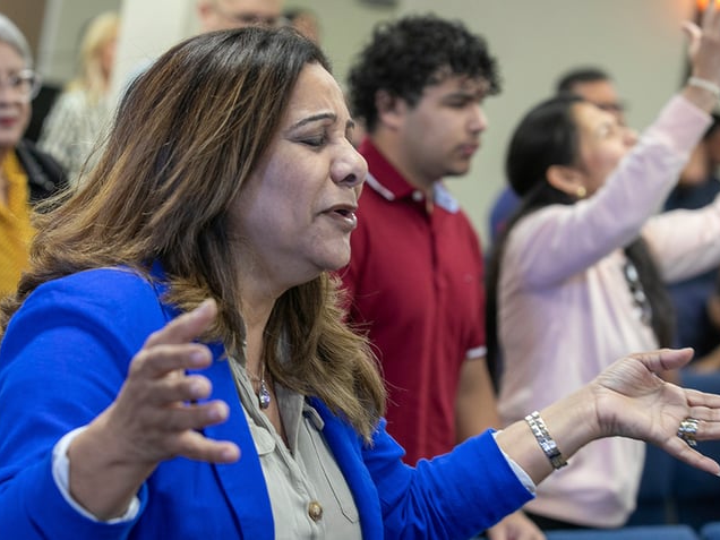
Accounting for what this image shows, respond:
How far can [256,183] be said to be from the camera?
1431 millimetres

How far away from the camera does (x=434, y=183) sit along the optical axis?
2621 mm

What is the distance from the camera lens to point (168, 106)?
1412mm

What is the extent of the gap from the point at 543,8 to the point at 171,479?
4.07 m

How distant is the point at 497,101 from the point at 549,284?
7.45 feet

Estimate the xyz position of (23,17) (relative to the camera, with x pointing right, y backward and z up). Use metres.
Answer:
(-1.44, -5.06, 1.08)

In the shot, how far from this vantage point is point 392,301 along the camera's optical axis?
233 cm

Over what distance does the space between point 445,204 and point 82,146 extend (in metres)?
1.17

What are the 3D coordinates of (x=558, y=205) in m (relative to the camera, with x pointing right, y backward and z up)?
(0.47, -2.78, 0.15)

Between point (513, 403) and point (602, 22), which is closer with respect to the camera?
point (513, 403)

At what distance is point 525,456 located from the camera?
159 cm

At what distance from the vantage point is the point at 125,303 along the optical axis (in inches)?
50.3

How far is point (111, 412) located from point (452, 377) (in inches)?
59.4

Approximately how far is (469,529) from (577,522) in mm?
1102

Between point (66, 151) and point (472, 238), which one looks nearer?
point (472, 238)

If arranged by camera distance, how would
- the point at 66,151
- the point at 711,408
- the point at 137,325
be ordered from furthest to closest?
1. the point at 66,151
2. the point at 711,408
3. the point at 137,325

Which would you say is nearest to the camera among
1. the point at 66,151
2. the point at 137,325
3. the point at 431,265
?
the point at 137,325

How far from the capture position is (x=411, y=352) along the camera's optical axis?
2.34 m

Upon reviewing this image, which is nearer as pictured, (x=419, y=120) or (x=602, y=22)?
(x=419, y=120)

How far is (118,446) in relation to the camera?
3.38 feet

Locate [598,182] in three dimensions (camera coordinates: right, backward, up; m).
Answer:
(0.58, -2.87, 0.21)

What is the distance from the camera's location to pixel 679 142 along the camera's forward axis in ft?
8.42

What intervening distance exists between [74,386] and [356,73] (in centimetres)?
169
